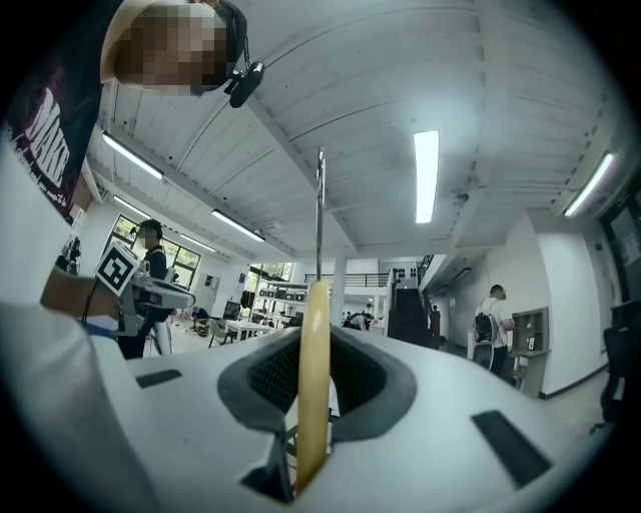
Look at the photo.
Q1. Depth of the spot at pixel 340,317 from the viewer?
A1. Approx. 3.1 meters

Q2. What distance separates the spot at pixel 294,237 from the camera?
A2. Approx. 3.5 meters

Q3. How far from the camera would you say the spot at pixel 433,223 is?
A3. Approx. 2.2 meters

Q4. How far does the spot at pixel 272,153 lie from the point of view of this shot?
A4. Approx. 1.5 meters

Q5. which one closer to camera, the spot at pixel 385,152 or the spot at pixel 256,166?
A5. The spot at pixel 385,152

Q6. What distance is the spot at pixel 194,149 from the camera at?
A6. Approx. 1.4 meters

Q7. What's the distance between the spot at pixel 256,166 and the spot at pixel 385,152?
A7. Approx. 1.5 meters

